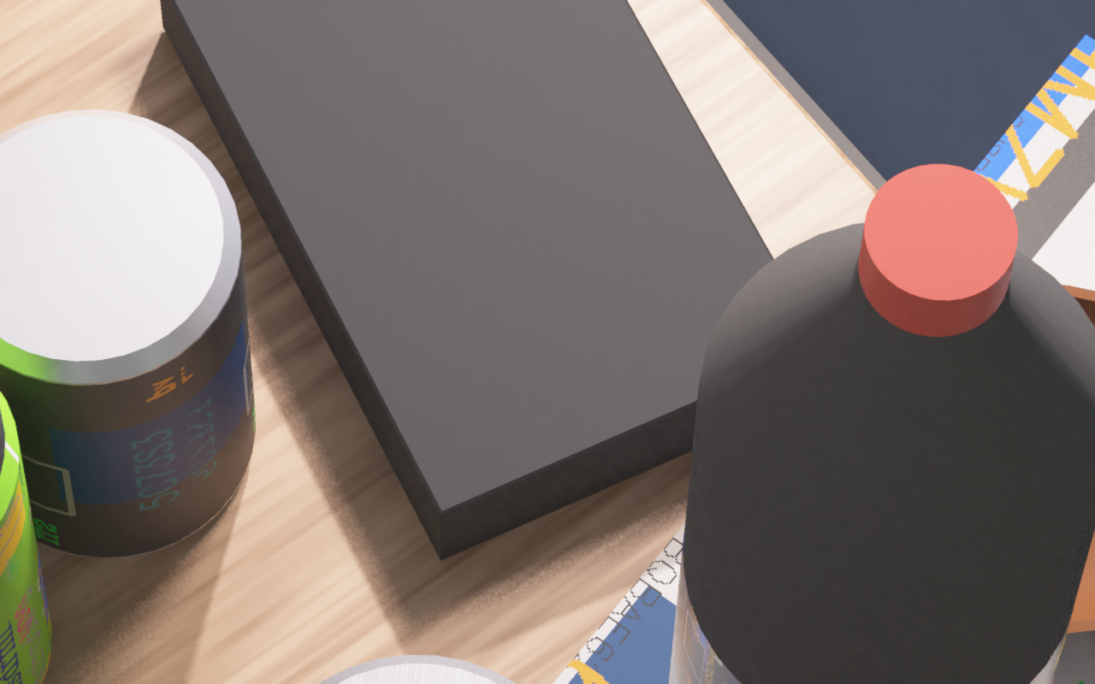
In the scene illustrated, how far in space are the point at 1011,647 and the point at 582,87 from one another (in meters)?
0.291

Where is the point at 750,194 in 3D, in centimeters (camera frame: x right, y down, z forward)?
(5.4, -3.9, 135.1)

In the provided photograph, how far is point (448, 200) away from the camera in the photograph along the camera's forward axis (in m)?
1.315

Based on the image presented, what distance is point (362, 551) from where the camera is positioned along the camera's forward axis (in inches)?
51.32

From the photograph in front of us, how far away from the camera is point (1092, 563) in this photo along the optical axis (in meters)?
1.301

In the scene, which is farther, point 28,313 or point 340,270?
point 340,270

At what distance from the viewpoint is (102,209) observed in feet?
4.008

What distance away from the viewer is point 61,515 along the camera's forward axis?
4.187 ft

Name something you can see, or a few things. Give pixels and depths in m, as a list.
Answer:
- can (121, 332): 1.207 m

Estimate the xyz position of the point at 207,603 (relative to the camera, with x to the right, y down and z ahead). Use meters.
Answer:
(-0.086, 0.066, 1.297)

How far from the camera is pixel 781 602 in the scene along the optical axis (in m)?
1.069

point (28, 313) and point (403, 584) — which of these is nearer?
point (28, 313)

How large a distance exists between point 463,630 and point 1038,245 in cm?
18.7

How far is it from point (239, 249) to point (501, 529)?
123mm

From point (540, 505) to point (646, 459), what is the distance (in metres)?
0.030

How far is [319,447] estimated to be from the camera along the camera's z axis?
1.316 m

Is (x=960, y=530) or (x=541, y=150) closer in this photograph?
(x=960, y=530)

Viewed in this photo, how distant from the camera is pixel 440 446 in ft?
4.213
